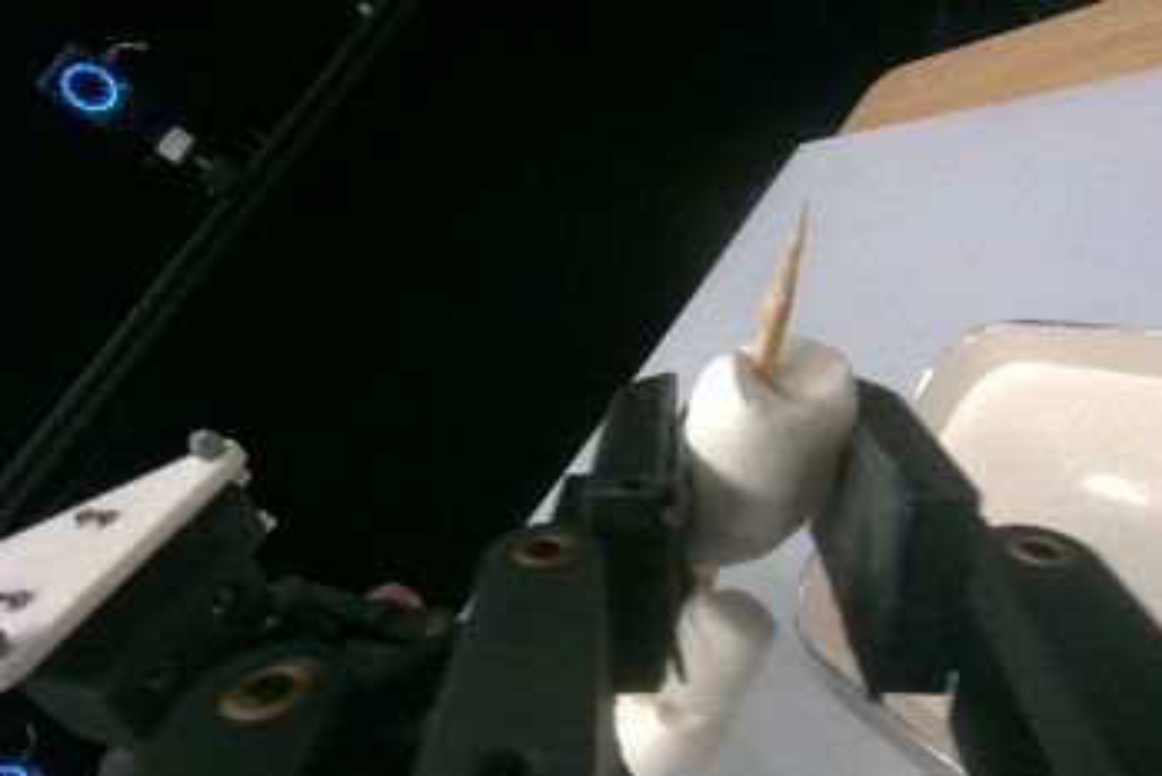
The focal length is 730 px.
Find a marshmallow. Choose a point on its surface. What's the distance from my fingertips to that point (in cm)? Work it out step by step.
Where the fingertips would meet: at (735, 441), depth ≈ 11.2 cm
Marshmallow: at (764, 434), depth ≈ 8.6 cm
Ahead = object depth - fingertip depth = 8.6 - 11.2 = -2.6 cm
Right of the fingertips ≈ 0.1 cm
Down from the fingertips ≈ -0.2 cm
Straight-line distance = √(ahead² + right² + down²) = √((-2.6)² + 0.1² + (-0.2)²) = 2.6 cm
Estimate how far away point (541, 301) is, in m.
1.059
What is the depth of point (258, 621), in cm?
17.3
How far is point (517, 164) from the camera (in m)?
1.006
